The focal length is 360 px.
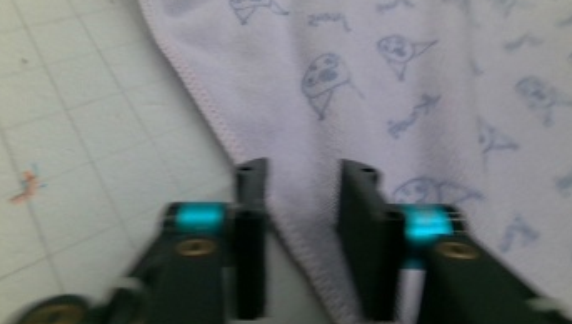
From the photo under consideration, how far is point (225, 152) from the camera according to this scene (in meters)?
0.118

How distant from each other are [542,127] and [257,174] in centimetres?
14.0

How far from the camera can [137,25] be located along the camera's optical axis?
14.7 centimetres

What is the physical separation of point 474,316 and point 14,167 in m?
0.122

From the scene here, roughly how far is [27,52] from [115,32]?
0.108 feet

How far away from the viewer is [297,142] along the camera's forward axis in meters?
0.117

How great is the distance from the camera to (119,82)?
131 mm

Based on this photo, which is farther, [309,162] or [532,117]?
[532,117]

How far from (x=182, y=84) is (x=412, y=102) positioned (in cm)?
9.0

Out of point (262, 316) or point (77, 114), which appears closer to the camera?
point (262, 316)

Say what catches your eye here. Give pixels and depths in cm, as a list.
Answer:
- cloth (417, 74): 16.1 cm

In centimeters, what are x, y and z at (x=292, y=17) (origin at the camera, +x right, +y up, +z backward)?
(0.3, 6.4, -16.2)

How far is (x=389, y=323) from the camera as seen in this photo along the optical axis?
85 millimetres

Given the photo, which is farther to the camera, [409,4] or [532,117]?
[409,4]

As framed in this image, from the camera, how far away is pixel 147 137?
12.0 centimetres

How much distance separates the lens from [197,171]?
116 mm

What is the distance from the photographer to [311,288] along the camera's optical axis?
9.2 cm

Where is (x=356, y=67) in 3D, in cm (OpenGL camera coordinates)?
(2.9, 3.9, -15.2)
